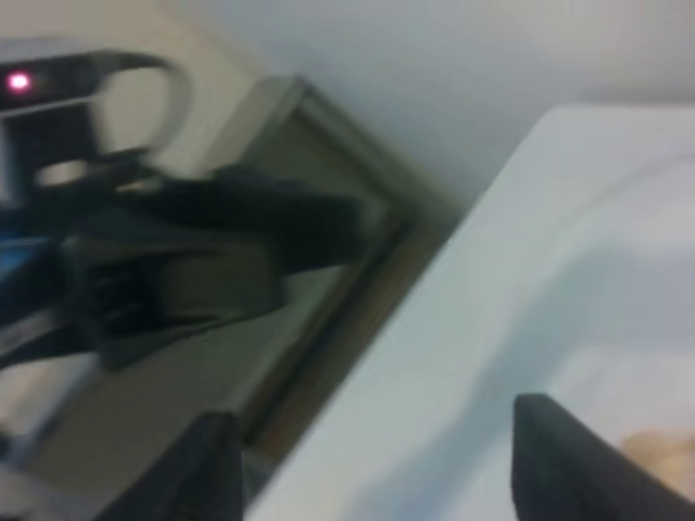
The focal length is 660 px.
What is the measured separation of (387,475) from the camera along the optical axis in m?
0.564

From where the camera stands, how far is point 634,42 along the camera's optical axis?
21.70 inches

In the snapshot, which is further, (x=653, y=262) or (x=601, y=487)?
(x=653, y=262)

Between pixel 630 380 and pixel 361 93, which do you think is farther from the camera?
pixel 361 93

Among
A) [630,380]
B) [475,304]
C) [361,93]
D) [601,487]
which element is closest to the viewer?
[601,487]

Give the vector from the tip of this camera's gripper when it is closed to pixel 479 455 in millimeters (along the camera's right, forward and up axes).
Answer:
(96, 382, -116)

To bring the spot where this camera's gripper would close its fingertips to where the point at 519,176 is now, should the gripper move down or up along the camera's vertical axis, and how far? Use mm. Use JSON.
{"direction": "up", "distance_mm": 118}

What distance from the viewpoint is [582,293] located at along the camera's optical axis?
1.708ft

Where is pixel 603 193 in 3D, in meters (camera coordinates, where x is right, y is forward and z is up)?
(0.217, 0.571, 0.059)

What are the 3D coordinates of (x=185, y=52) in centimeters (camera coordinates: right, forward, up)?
(-22.6, 91.8, 28.9)

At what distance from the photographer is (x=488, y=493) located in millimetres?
475

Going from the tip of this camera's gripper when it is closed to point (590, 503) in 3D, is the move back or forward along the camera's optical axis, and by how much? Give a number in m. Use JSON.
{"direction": "back", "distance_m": 0.032}

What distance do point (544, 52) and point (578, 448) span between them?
1.945 feet

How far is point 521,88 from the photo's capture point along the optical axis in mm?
685

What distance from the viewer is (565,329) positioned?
1.681 ft

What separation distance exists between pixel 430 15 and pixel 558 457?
2.084 feet

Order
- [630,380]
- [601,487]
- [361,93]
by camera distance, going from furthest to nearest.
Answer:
[361,93] > [630,380] > [601,487]

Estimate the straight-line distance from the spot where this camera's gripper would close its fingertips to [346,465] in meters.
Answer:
0.526

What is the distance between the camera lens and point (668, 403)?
41.2 cm

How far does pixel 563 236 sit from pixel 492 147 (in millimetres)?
260

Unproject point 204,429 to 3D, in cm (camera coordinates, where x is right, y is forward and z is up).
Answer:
(-2.3, 10.6, -2.7)

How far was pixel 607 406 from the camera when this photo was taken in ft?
1.458

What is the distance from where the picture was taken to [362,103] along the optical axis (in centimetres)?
89.5

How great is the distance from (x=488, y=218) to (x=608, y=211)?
0.147 m

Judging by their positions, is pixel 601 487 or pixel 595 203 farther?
pixel 595 203

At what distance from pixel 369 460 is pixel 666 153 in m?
0.361

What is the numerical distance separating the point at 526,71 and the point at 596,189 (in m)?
0.155
